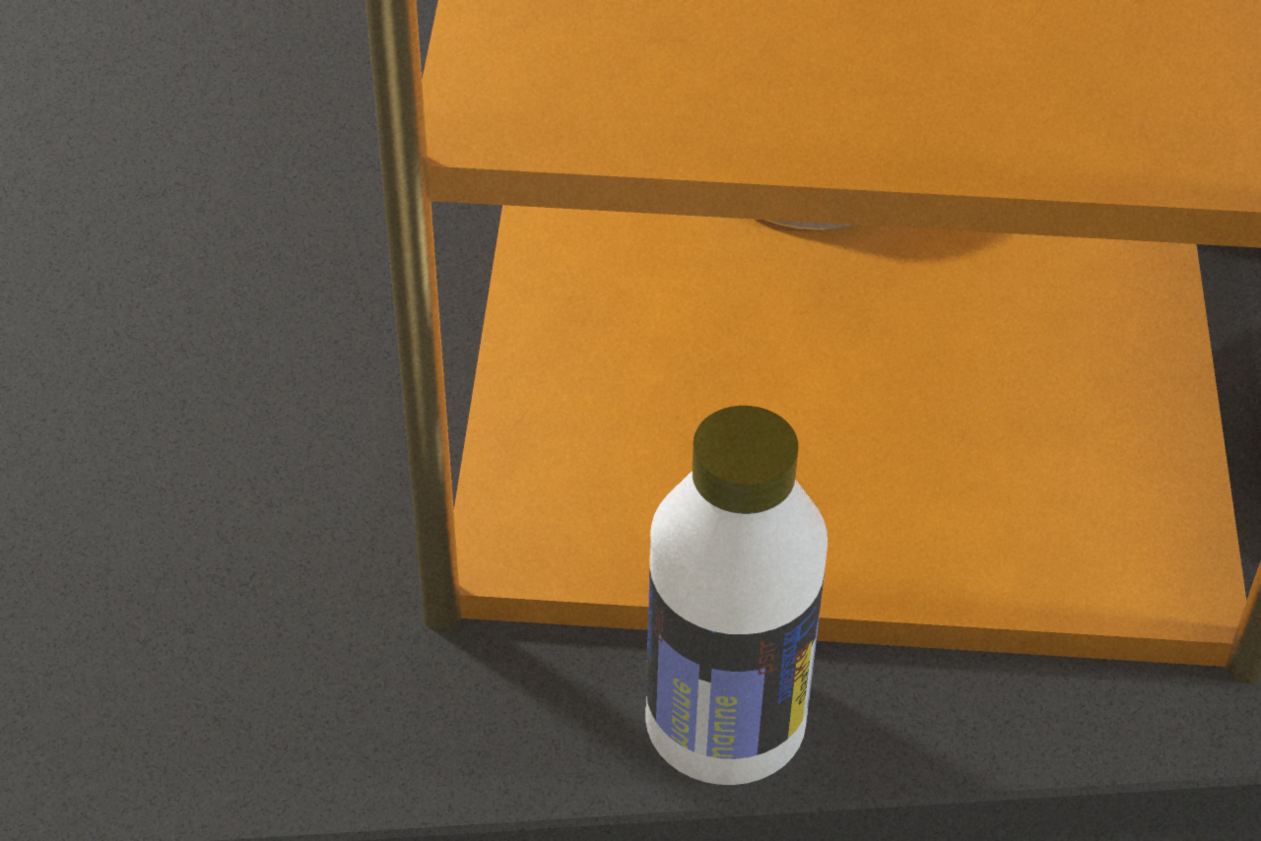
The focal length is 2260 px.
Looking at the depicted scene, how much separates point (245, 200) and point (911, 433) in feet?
0.947

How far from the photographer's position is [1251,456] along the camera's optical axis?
0.823 meters

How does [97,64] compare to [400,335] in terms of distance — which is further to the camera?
[97,64]

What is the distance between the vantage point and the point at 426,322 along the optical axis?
65.6 cm

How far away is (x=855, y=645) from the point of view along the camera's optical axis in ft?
2.506

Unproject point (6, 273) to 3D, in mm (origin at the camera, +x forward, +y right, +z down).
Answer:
(879, -243, -57)

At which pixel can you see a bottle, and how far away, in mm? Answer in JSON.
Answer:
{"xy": [734, 603], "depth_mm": 656}

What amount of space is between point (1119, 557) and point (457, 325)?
0.263 metres

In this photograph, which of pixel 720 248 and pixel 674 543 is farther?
pixel 720 248

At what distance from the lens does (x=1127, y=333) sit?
2.775ft

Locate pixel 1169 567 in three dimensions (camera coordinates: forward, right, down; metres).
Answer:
(0.771, 0.184, 0.050)

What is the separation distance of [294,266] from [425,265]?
255 millimetres

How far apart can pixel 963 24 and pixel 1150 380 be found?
8.54 inches

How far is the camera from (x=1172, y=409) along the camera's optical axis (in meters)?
0.820

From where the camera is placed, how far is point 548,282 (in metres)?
0.861

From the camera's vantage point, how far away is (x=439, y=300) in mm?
872

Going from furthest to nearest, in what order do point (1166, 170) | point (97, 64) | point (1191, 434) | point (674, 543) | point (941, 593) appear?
1. point (97, 64)
2. point (1191, 434)
3. point (941, 593)
4. point (674, 543)
5. point (1166, 170)

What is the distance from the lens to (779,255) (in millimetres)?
872
